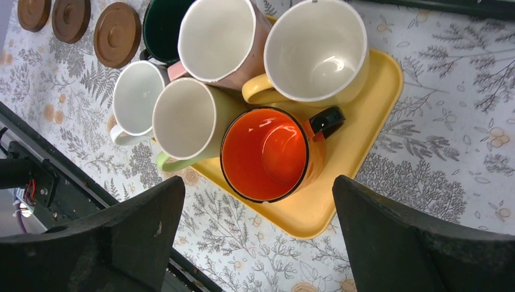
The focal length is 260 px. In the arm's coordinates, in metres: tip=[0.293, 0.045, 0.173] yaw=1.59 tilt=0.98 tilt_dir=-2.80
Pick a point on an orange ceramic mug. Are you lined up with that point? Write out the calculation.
Orange ceramic mug: pixel (272, 152)
Where the gripper would land if lowered vertically: (303, 173)
Gap right in the image: about -0.058 m
Gap up in the image: about 0.020 m
Image right, in the arm's axes = (cos(yaw), sin(yaw)) = (cos(1.59), sin(1.59)) = (-0.019, 1.000)
Image up, in the arm's axes = (-sin(yaw), cos(yaw)) = (-1.000, -0.019)
Move = gap right * image right + gap up * image up = -0.058 * (-0.019, 1.000) + 0.020 * (-1.000, -0.019) = (-0.019, -0.058) m
Target = tip + move = (0.293, 0.045) + (-0.019, -0.058) = (0.274, -0.013) m
Length of the move = sqrt((-0.019)^2 + (-0.058)^2) = 0.061 m
Lined up (within 0.02 m)? 0.061 >= 0.02, so no
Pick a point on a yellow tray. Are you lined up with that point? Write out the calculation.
Yellow tray: pixel (301, 213)
Where the gripper would land if lowered vertically: (303, 173)
Gap right in the image: about -0.026 m
Gap up in the image: about -0.052 m
Image right, in the arm's axes = (cos(yaw), sin(yaw)) = (cos(1.59), sin(1.59)) = (-0.019, 1.000)
Image up, in the arm's axes = (-sin(yaw), cos(yaw)) = (-1.000, -0.019)
Move = gap right * image right + gap up * image up = -0.026 * (-0.019, 1.000) + (-0.052) * (-1.000, -0.019) = (0.052, -0.025) m
Target = tip + move = (0.293, 0.045) + (0.052, -0.025) = (0.345, 0.020) m
Length of the move = sqrt(0.052^2 + (-0.025)^2) = 0.058 m
Lined up (within 0.02 m)? 0.058 >= 0.02, so no
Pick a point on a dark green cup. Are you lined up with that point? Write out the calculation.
Dark green cup: pixel (165, 12)
Where the gripper would land if lowered vertically: (303, 173)
Gap right in the image: about -0.163 m
Gap up in the image: about 0.185 m
Image right, in the arm's axes = (cos(yaw), sin(yaw)) = (cos(1.59), sin(1.59)) = (-0.019, 1.000)
Image up, in the arm's axes = (-sin(yaw), cos(yaw)) = (-1.000, -0.019)
Move = gap right * image right + gap up * image up = -0.163 * (-0.019, 1.000) + 0.185 * (-1.000, -0.019) = (-0.182, -0.167) m
Target = tip + move = (0.293, 0.045) + (-0.182, -0.167) = (0.111, -0.122) m
Length of the move = sqrt((-0.182)^2 + (-0.167)^2) = 0.247 m
Lined up (within 0.02 m)? 0.247 >= 0.02, so no
